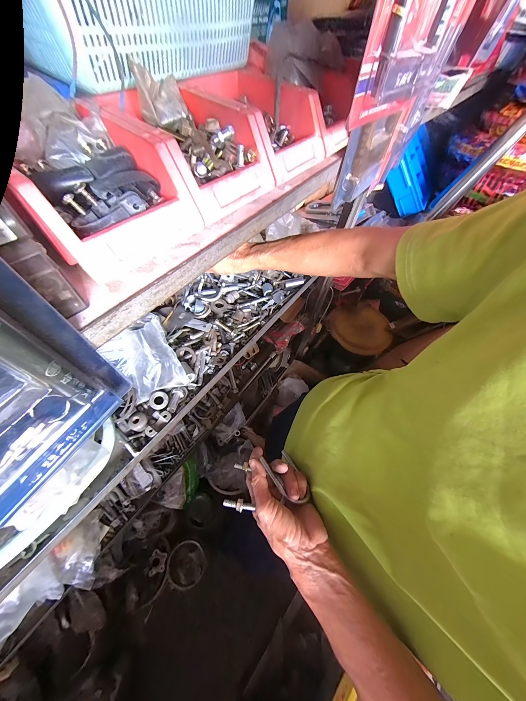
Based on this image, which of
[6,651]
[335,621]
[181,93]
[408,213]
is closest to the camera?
[335,621]

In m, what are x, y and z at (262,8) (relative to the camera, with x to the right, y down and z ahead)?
(-0.001, -0.521, 0.358)

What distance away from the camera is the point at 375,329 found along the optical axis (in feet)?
3.380

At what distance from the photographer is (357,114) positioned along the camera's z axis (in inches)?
11.15

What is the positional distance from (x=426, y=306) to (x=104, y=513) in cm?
70.1

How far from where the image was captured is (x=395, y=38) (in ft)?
0.773

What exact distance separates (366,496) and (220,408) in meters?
0.464

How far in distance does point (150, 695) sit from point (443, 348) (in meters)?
1.449

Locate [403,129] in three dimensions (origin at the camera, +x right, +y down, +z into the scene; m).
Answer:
(0.257, -0.405, 0.430)

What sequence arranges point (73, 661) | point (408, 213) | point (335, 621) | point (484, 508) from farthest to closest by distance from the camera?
1. point (408, 213)
2. point (73, 661)
3. point (335, 621)
4. point (484, 508)

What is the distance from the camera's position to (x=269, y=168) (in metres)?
0.254

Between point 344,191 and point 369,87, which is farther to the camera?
point 344,191

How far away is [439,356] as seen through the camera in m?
0.219

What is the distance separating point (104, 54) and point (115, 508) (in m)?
0.713

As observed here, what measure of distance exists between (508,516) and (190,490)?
76.6cm

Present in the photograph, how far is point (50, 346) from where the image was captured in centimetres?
14.7

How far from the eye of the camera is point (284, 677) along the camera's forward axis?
2.124ft

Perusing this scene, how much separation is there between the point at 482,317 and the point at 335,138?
0.999 ft

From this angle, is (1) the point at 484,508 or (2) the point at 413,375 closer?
(1) the point at 484,508

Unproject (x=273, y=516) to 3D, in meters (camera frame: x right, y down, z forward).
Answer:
(0.012, 0.190, 0.269)

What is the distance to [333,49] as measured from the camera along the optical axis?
349 millimetres

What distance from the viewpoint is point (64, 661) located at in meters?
0.637

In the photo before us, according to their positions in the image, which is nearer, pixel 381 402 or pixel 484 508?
pixel 484 508
